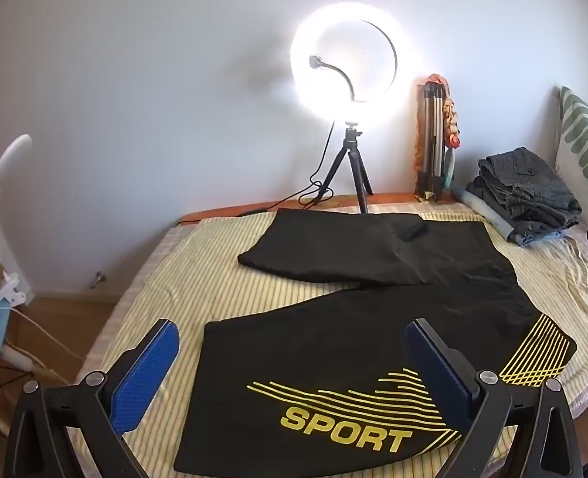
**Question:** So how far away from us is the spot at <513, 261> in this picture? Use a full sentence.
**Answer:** Along the camera's viewing axis, the spot at <513, 261> is 36.7 cm out.

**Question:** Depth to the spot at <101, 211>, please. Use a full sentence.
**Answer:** The range from the camera to the spot at <101, 211> is 67.3 cm.

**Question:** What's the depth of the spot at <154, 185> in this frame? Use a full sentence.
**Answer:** The spot at <154, 185> is at a depth of 63.6 cm.

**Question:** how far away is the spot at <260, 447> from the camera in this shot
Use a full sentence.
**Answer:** The z-distance from the camera to the spot at <260, 447> is 18.8 cm.

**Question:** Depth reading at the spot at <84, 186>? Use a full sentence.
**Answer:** The spot at <84, 186> has a depth from the camera of 62.5 cm.

